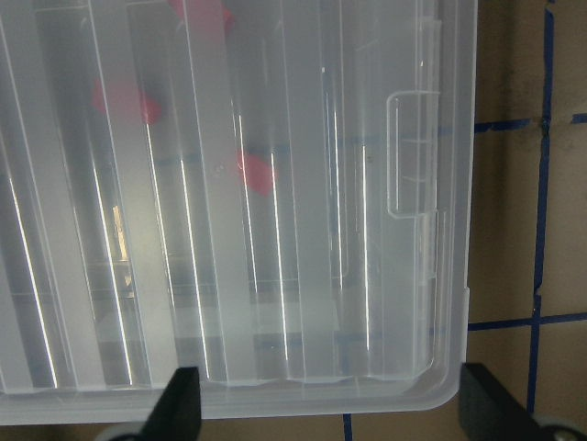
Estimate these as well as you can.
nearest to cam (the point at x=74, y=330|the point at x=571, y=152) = the point at x=74, y=330
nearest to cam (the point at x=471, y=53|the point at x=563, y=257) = the point at x=471, y=53
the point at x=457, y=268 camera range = 304mm
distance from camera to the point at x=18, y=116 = 295mm
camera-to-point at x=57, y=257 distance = 322mm
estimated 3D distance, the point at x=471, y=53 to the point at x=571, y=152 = 279mm
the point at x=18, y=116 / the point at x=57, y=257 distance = 106mm
